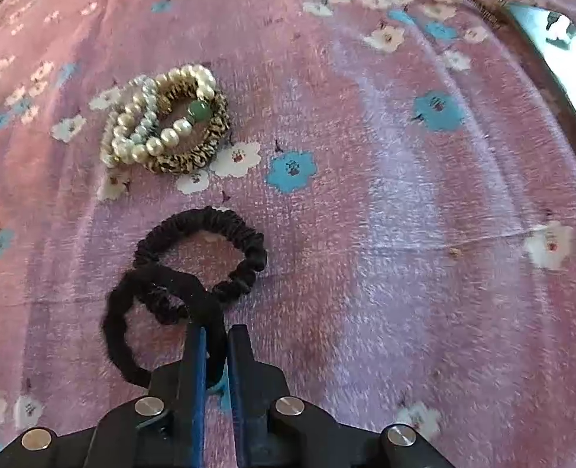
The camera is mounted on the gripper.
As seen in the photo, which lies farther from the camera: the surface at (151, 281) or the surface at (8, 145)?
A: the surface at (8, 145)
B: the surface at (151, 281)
A
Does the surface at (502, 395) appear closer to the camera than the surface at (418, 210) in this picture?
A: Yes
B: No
A
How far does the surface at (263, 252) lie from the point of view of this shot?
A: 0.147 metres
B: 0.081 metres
A
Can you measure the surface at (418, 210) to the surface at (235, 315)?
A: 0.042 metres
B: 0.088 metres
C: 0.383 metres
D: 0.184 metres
B
